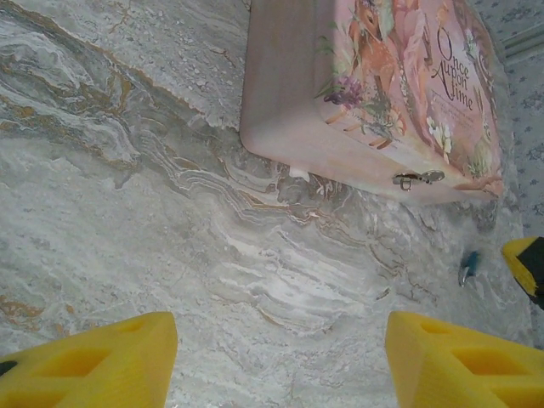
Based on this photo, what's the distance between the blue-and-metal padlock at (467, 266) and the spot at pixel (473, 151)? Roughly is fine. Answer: 23 centimetres
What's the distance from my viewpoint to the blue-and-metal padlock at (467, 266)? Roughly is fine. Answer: 44 centimetres
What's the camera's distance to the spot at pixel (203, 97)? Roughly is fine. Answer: 21 centimetres
